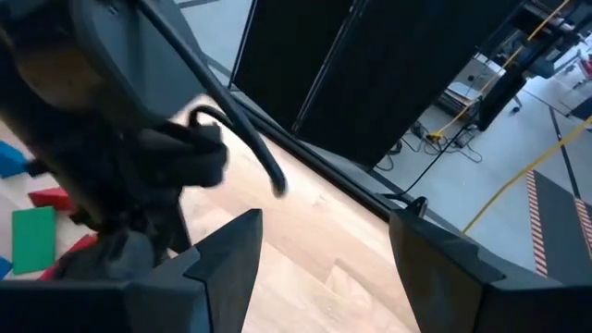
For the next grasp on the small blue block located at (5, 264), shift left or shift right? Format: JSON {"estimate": "left"}
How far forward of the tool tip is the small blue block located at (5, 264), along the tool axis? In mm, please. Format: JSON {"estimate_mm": 128}
